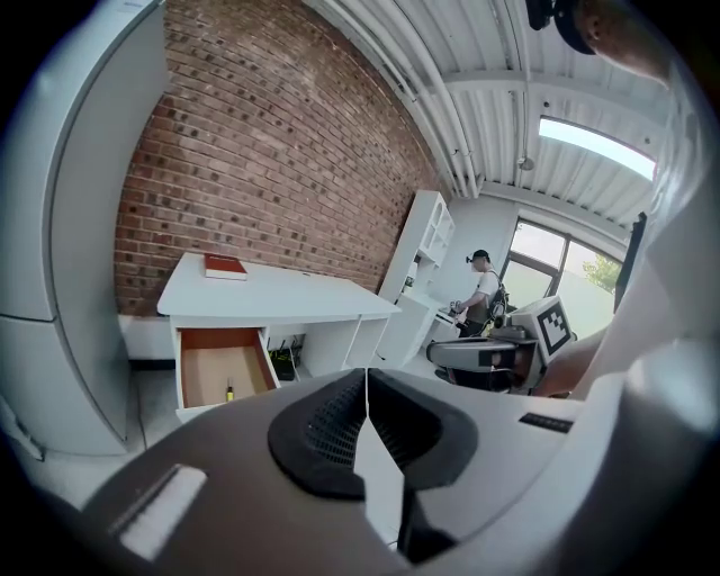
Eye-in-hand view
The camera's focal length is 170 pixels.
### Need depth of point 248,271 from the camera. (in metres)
approx. 0.768 m

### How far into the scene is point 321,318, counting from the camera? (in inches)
approx. 26.6 in

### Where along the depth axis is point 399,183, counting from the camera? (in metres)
approx. 1.603 m

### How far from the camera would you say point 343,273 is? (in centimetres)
approx. 153.8 cm

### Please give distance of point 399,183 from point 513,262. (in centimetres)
approx. 227.9 cm

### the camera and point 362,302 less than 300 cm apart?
yes

